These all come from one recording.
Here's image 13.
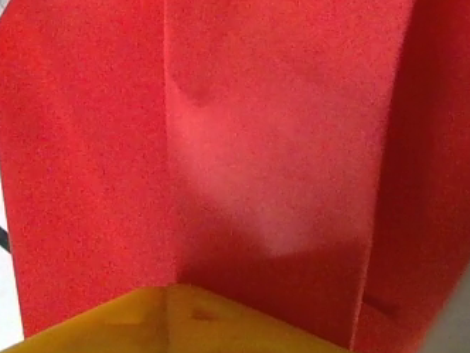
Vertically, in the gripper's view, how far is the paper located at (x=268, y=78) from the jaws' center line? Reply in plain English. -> Go 0.042 meters up.
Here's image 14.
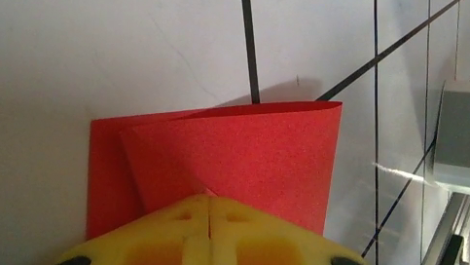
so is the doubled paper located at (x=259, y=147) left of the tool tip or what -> no
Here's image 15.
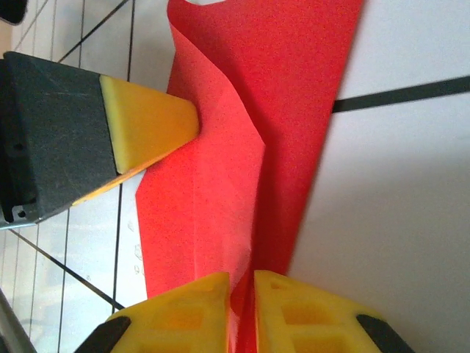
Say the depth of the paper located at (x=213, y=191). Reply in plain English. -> The paper located at (x=213, y=191) sits about 0.115 meters away.
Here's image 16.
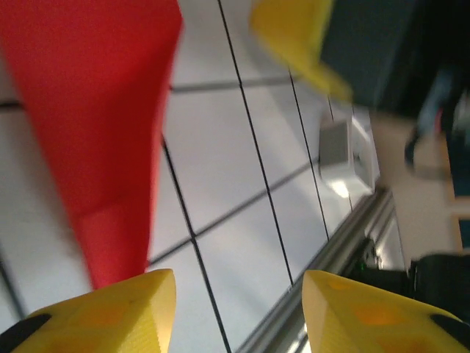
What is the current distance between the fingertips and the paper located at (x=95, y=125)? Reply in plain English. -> I estimate 0.117 meters.
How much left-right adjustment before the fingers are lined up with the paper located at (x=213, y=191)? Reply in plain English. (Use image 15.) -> 0.011 meters left, roughly.
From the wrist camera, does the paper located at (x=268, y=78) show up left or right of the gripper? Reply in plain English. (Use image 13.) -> Right, that's it.
